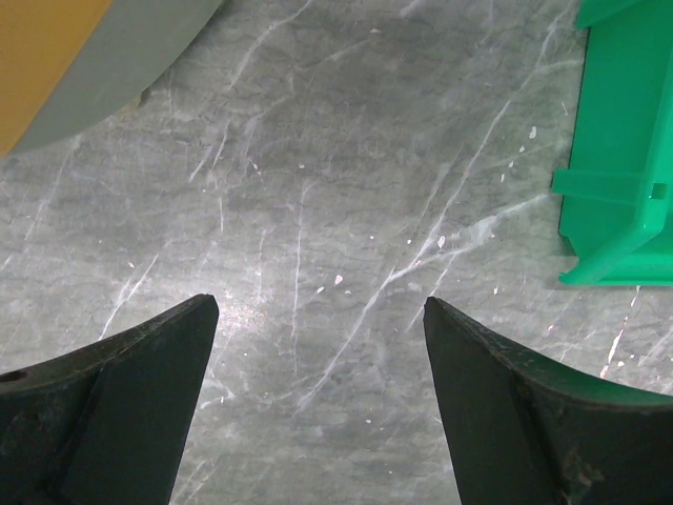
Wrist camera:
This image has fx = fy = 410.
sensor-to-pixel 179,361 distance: 11 cm
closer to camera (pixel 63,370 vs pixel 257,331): Pixel 63,370
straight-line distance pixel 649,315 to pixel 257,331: 26 cm
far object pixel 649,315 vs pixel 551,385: Pixel 649,315
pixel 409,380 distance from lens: 27 cm
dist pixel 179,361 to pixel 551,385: 9 cm
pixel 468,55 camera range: 23 cm
